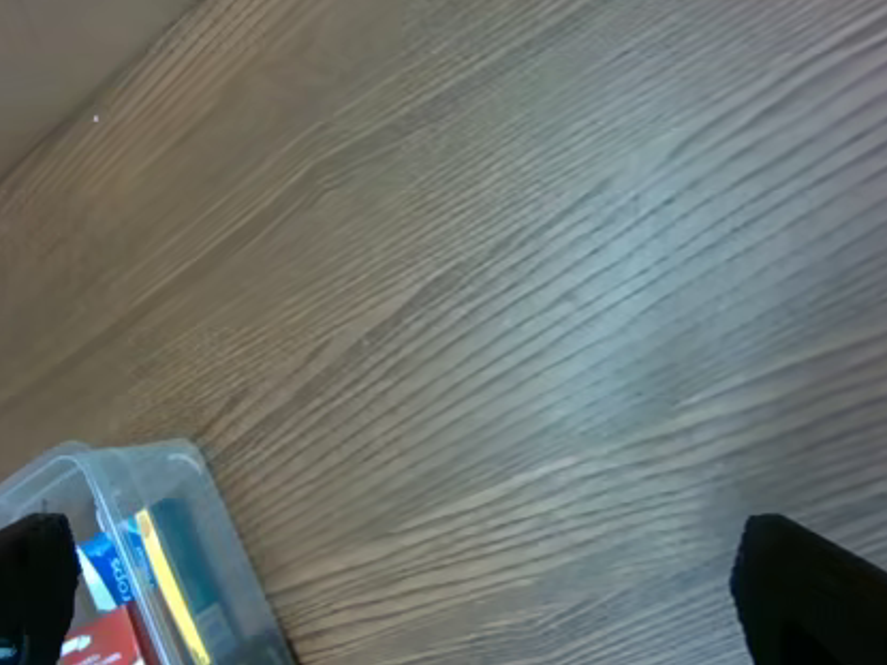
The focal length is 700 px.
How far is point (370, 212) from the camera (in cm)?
42.0
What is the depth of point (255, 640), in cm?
43.6
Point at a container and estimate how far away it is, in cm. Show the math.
Pixel: (137, 490)
Endpoints: (28, 466), (279, 629)
Apparent size = √((279 - 28)² + (629 - 466)²) = 299 px
Actual size ≈ 18.6 cm
Depth = focal length × actual size / apparent size = 700 × 18.6 / 299 = 43.5 cm
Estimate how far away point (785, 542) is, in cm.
8.3
